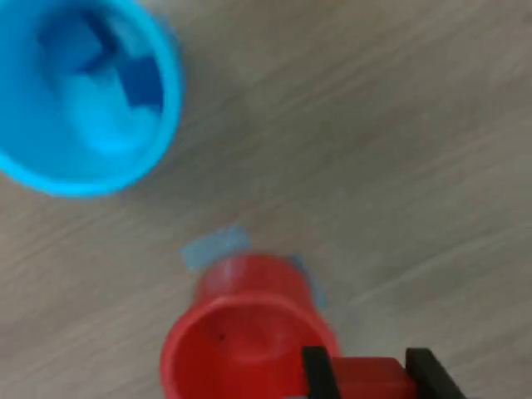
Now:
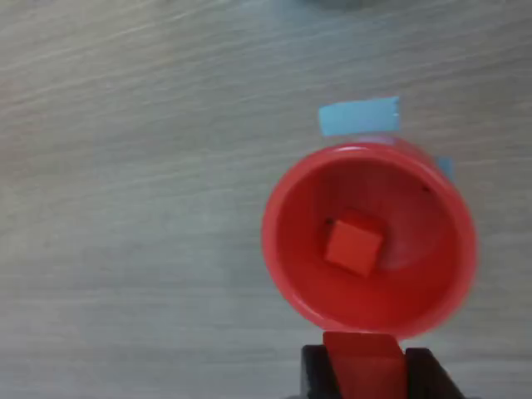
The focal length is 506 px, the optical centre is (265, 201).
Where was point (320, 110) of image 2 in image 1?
[182, 251]
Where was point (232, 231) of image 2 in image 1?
[143, 378]
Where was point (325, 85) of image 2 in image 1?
[177, 230]
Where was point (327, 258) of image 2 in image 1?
[235, 377]
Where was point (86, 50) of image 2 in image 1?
out of view
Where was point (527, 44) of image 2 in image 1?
[321, 152]
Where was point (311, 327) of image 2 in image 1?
out of view
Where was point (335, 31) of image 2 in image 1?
[168, 186]
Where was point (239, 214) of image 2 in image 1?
[144, 362]
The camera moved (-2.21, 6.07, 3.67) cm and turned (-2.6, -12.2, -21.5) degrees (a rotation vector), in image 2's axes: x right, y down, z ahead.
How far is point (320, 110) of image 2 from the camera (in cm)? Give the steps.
Match in image 1: (182, 251)
Lens distortion: small
With the camera's turn undone = (182, 251) rotated by (2.6, 12.2, 21.5) degrees = (280, 214)
Parallax in y = 214 - 110 = 104 px
Pixels from centre = 214 - 201 = 13 px
Depth = (focal length × move down - pixels from centre × move ahead) / parallax = (506 × 6.07 - 13 × 3.67) / 104 = (3071.42 - 47.71) / 104 = 3023.71 / 104 = 29.1 cm
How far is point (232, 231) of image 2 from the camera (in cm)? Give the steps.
Match in image 1: (143, 378)
Lens distortion: small
With the camera's turn undone = (143, 378) rotated by (2.6, 12.2, 21.5) degrees = (203, 312)
Parallax in y = 312 - 231 = 81 px
Pixels from centre = 312 - 201 = 111 px
Depth = (focal length × move down - pixels from centre × move ahead) / parallax = (506 × 6.07 - 111 × 3.67) / 81 = (3071.42 - 407.37) / 81 = 2664.05 / 81 = 32.9 cm
